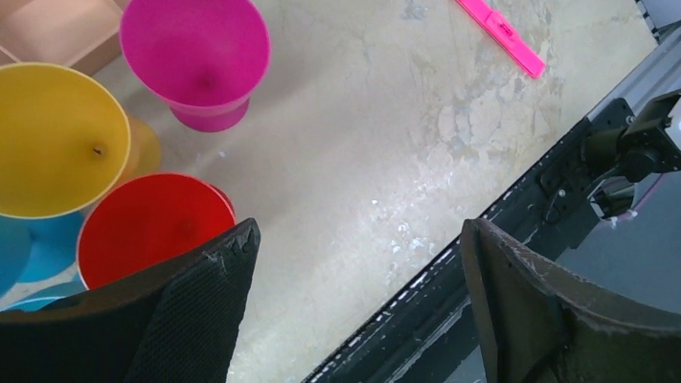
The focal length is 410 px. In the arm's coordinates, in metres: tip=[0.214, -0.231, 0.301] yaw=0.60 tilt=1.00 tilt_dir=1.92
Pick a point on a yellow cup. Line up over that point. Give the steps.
Yellow cup: at (63, 146)
Spot straight below the gripper: (277, 212)
Gap right in the image ~ -0.163 m
Gap up in the image ~ 0.049 m
Image right, in the arm's axes = (cos(yaw), sin(yaw)) = (cos(0.60), sin(0.60)) = (0.825, 0.565)
Image up, in the arm's axes = (-sin(yaw), cos(yaw)) = (-0.565, 0.825)
Move = gap right * image right + gap up * image up = -0.163 * (0.825, 0.565) + 0.049 * (-0.565, 0.825) = (-0.162, -0.052) m
Goal = tip + move = (0.214, -0.231) + (-0.162, -0.052) = (0.052, -0.283) m
Distance to move = sqrt((-0.162)**2 + (-0.052)**2) = 0.170 m
Already lined up (within 0.02 m)? 0.170 >= 0.02, so no
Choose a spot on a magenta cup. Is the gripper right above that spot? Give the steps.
Magenta cup: at (193, 33)
Spot straight below the gripper: (277, 212)
Gap right in the image ~ -0.078 m
Gap up in the image ~ 0.131 m
Image right, in the arm's axes = (cos(yaw), sin(yaw)) = (cos(0.60), sin(0.60)) = (0.825, 0.565)
Image up, in the arm's axes = (-sin(yaw), cos(yaw)) = (-0.565, 0.825)
Move = gap right * image right + gap up * image up = -0.078 * (0.825, 0.565) + 0.131 * (-0.565, 0.825) = (-0.138, 0.064) m
Goal = tip + move = (0.214, -0.231) + (-0.138, 0.064) = (0.076, -0.167) m
Distance to move = sqrt((-0.138)**2 + 0.064**2) = 0.152 m
Lined up (within 0.02 m)? 0.152 >= 0.02, so no
